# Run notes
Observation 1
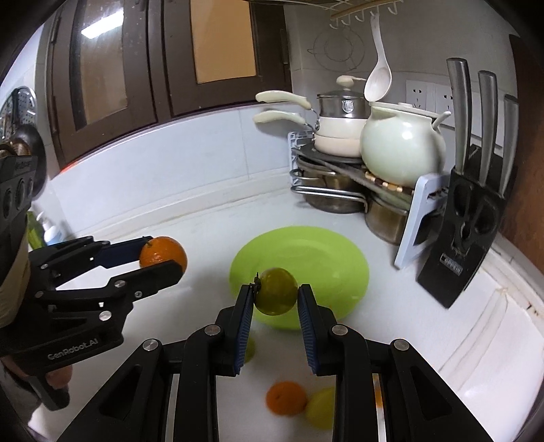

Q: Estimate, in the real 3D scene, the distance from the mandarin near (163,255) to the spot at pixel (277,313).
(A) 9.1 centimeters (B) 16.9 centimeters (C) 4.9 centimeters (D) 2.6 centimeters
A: (A)
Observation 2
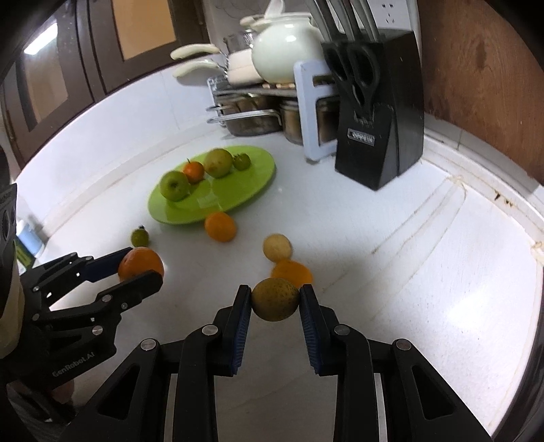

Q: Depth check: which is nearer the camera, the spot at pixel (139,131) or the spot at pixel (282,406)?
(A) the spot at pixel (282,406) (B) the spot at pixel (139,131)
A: (A)
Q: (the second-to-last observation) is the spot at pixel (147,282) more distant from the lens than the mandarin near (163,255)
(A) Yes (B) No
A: (B)
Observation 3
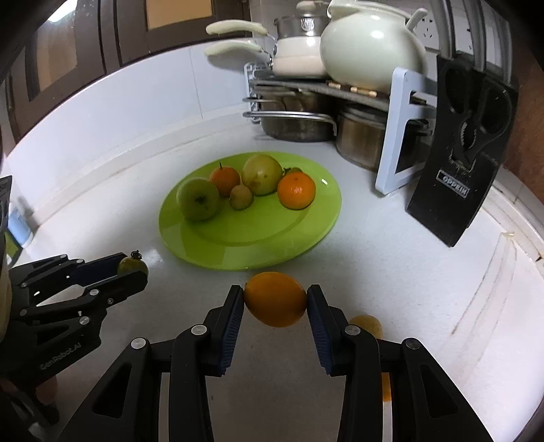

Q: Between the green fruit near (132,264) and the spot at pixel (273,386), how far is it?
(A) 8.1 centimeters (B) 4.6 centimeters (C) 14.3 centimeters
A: (C)
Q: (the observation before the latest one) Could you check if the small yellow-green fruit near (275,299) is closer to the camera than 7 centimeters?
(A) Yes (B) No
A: (B)
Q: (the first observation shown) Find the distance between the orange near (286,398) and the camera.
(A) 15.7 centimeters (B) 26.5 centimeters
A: (A)
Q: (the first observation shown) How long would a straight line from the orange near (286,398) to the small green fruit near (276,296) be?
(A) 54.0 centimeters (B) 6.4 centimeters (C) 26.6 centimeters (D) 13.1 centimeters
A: (D)
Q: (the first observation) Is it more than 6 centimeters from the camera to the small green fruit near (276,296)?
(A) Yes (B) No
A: (A)
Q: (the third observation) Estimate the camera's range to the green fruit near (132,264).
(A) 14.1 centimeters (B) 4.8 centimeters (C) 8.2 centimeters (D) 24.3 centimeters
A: (A)
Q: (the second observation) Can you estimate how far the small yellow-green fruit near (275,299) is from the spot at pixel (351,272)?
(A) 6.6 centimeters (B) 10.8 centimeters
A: (B)
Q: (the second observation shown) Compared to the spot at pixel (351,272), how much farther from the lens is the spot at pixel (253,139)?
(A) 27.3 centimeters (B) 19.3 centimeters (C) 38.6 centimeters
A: (A)
